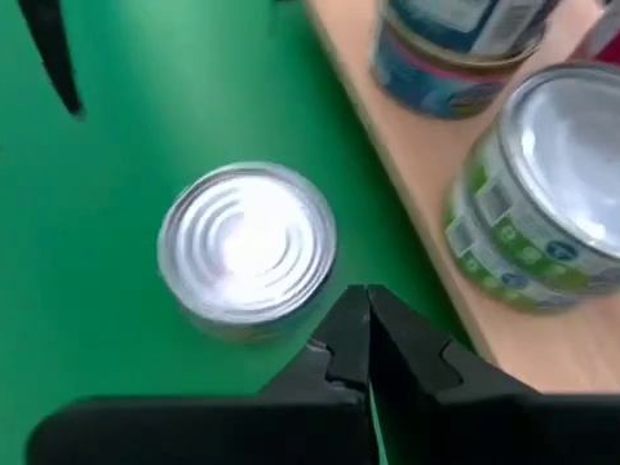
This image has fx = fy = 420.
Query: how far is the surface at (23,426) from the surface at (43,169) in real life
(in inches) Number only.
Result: 5.4
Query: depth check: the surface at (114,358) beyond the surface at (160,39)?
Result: no
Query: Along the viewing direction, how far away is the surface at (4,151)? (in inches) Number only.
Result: 9.8
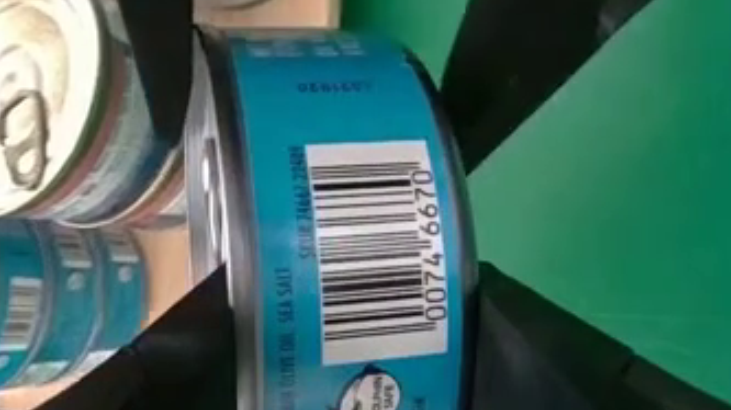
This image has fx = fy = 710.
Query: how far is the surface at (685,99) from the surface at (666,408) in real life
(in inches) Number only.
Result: 10.1
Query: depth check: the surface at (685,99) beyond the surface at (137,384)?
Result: yes
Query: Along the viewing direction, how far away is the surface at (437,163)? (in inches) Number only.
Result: 3.8
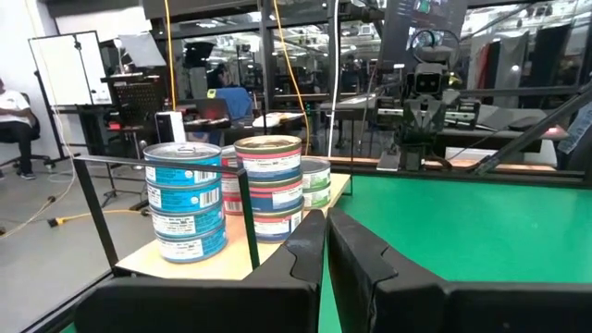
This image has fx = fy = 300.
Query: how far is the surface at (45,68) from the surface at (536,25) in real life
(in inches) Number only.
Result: 203.2
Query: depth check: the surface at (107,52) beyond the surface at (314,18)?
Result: yes
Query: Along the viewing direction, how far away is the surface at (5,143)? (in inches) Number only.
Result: 139.9
